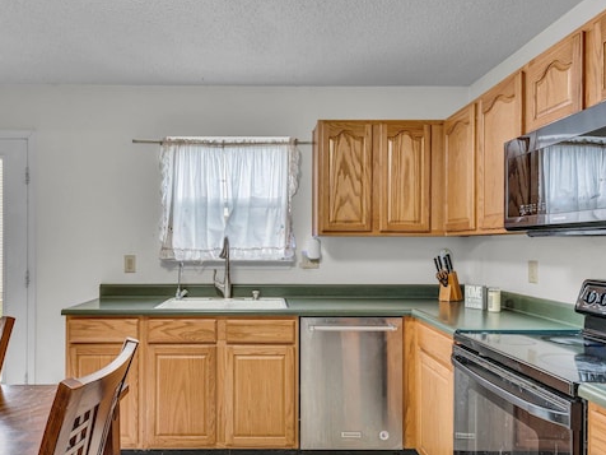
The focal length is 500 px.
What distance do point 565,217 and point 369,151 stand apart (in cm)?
142

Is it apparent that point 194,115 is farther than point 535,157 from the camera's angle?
Yes

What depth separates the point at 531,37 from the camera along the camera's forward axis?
2690mm

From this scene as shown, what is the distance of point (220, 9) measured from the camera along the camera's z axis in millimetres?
2252

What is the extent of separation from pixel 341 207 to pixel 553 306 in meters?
1.21

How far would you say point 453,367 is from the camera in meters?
2.16

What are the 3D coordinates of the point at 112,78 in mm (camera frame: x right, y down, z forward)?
(-1201, -939, 3106)

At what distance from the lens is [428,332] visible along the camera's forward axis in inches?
99.8

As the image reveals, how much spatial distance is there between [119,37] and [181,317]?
4.90ft

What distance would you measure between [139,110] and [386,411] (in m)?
2.41

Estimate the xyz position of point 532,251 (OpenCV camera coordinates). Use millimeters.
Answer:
(1184, 128, 2690)

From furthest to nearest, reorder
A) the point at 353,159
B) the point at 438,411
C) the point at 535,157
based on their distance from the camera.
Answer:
1. the point at 353,159
2. the point at 438,411
3. the point at 535,157

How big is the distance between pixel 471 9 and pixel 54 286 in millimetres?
2882

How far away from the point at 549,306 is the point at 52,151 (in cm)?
306

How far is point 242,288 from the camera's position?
327cm

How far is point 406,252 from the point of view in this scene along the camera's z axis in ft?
11.1

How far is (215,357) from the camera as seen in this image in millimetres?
2687

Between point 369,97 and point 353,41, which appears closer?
point 353,41

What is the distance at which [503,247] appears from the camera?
2992 mm

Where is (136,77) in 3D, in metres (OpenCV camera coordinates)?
(-1.04, -0.94, 3.08)

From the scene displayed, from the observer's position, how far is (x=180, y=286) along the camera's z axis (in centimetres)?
320

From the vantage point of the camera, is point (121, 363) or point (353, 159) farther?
point (353, 159)

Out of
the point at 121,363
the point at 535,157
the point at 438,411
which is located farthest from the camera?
the point at 438,411
